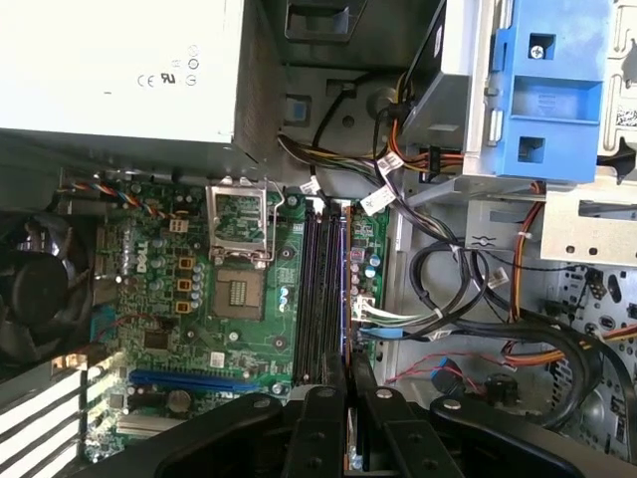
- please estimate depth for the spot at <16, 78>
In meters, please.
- 0.184m
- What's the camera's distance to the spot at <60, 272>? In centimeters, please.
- 24.9cm
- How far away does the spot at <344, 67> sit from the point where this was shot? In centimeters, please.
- 32.5cm
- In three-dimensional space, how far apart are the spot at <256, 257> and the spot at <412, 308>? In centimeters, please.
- 14.0cm
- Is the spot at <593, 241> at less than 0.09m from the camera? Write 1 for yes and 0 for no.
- 0
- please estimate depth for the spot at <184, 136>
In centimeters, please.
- 18.3cm
